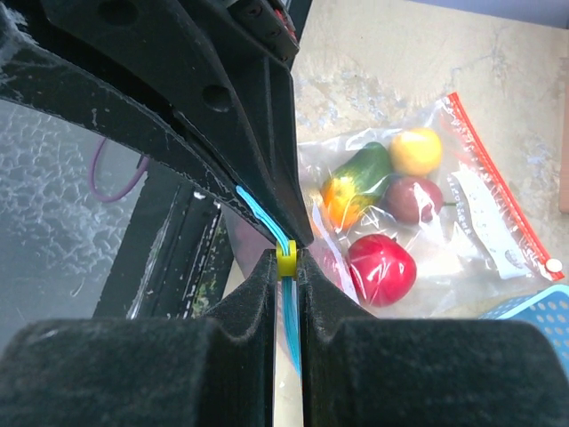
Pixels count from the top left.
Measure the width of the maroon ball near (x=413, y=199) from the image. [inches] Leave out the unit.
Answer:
2.7
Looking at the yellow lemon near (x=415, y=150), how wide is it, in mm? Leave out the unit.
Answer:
63
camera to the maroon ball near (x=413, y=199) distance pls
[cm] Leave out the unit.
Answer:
39.8
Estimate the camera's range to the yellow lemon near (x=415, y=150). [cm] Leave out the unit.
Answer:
41.0
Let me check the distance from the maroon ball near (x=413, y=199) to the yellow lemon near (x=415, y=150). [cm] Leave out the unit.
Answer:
6.0
